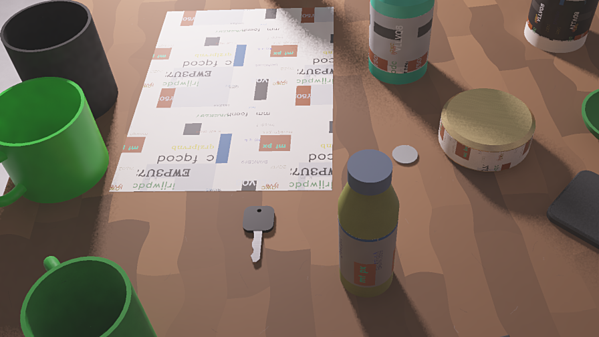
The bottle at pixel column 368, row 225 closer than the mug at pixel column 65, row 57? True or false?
True
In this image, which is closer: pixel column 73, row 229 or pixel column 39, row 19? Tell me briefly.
Closer: pixel column 73, row 229
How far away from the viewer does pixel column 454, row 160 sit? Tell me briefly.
Depth: 57.7 centimeters.
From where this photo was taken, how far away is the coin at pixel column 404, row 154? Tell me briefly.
Close to 59.1 centimeters.
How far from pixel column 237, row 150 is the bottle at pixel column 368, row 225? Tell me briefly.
It comes to 22.4 centimeters.
